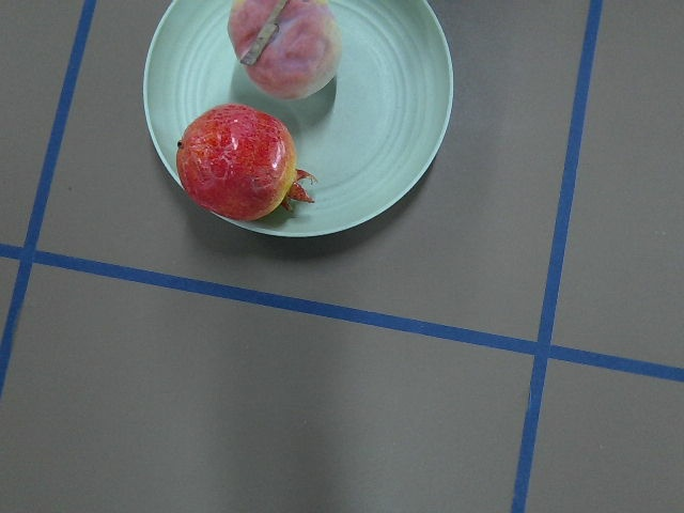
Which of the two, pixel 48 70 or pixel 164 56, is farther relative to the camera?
pixel 48 70

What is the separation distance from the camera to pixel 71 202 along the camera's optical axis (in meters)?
0.392

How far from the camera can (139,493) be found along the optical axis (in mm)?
375

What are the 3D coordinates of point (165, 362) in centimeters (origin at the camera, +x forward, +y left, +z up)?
(38.2, 13.7, -8.4)

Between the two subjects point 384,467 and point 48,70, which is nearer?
point 384,467

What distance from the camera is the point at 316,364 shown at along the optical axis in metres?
0.381

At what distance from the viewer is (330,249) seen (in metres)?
0.387

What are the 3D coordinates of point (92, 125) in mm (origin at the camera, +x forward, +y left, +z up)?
(396, 201, 104)

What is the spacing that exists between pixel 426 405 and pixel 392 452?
4.4cm

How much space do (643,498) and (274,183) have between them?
361 mm

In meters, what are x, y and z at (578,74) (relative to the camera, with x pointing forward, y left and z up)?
(0.395, -0.190, 0.145)

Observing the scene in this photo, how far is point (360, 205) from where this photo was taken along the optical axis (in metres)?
0.370

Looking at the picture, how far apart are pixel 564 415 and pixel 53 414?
0.393 m

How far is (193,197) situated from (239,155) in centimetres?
4.8

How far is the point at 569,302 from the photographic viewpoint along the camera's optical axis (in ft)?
1.252

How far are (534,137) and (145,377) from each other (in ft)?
1.177

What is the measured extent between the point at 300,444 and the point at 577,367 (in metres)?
0.220

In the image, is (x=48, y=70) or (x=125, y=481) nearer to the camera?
(x=125, y=481)

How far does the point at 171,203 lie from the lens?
1.283 feet

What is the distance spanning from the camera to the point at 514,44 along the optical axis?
0.397m

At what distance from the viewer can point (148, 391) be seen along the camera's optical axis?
381 mm
